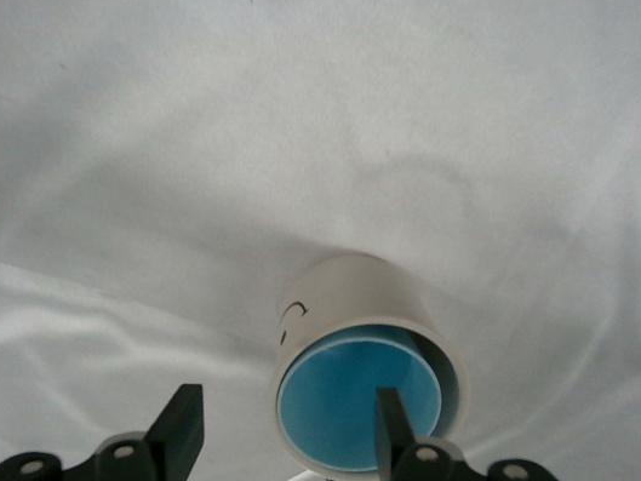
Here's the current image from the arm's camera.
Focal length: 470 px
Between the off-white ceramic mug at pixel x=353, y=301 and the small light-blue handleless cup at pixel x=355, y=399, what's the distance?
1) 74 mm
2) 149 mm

1) 74 mm

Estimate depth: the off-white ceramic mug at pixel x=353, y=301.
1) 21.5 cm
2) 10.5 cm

1) 21.5 cm

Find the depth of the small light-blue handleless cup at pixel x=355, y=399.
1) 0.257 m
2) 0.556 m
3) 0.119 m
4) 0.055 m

1) 0.257 m

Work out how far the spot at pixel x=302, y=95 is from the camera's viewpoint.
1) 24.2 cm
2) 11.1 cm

1) 24.2 cm

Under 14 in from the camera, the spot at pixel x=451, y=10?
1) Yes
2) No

1) Yes

